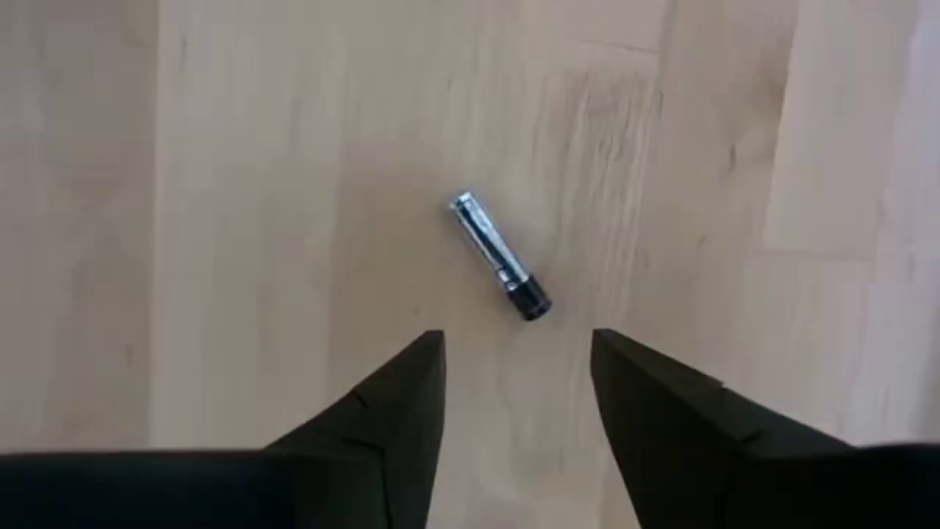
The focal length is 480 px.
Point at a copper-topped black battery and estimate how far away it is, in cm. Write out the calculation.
Pixel: (523, 291)
Edges: (456, 197), (541, 315)
Size in pixels = √((541 − 456)² + (315 − 197)²) = 145 px
Actual size ≈ 4.2 cm
Depth = focal length × actual size / size in pixels = 480 × 4.2 / 145 = 13.9 cm
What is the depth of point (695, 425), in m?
0.066
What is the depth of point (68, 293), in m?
0.117
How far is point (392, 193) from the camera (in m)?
0.130
